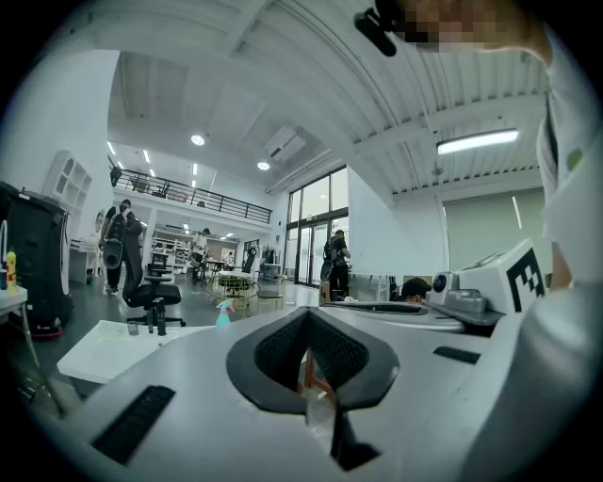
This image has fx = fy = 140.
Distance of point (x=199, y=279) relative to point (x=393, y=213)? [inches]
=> 221.0 inches.
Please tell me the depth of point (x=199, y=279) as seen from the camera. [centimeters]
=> 376.1 centimeters.
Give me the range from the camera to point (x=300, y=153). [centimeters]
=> 504.5 centimeters.
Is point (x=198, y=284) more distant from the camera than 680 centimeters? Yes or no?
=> No.
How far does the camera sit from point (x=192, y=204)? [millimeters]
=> 4443 millimeters.
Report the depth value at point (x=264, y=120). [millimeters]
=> 3738 millimeters.
